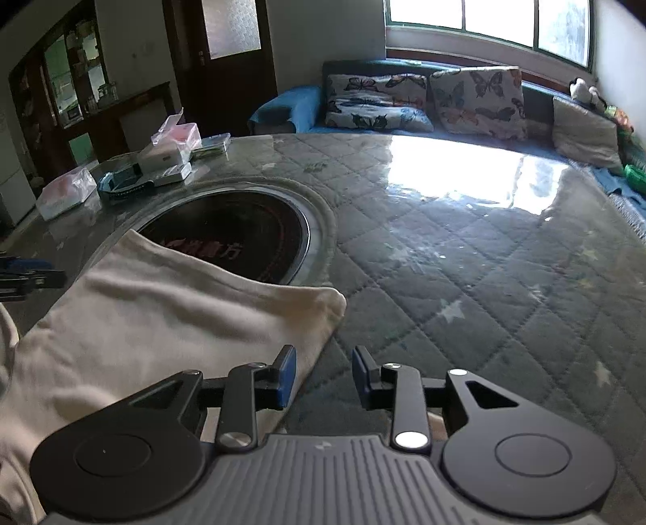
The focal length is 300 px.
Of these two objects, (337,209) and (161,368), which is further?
(337,209)

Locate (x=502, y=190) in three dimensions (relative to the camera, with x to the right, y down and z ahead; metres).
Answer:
(0.243, -0.121, 0.341)

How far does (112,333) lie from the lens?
21.7 centimetres

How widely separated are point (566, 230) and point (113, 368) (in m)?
0.490

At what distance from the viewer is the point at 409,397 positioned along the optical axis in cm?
7.4

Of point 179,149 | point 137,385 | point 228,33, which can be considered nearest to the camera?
point 137,385

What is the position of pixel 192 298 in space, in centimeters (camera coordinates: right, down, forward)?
(-11.4, 1.6, 24.4)

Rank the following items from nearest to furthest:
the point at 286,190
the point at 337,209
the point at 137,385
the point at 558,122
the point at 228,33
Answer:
the point at 137,385 → the point at 337,209 → the point at 286,190 → the point at 558,122 → the point at 228,33

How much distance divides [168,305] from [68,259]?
0.248 m

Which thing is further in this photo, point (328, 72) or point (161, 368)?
point (328, 72)

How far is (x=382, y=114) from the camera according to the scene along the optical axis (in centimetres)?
144.8

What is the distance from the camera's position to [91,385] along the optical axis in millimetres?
171

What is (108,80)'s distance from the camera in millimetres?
1785

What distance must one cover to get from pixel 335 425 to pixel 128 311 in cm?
21.1

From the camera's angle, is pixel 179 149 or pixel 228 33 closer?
pixel 179 149

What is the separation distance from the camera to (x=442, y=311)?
0.704 ft

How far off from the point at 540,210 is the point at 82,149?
400.5 cm

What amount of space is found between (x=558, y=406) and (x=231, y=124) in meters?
2.714

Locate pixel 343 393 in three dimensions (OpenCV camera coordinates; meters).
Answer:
(0.013, 0.070, 0.176)

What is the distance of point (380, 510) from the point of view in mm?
37

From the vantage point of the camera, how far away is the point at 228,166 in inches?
17.56

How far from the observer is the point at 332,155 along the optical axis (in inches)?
17.11

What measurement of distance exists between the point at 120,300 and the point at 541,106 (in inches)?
91.15
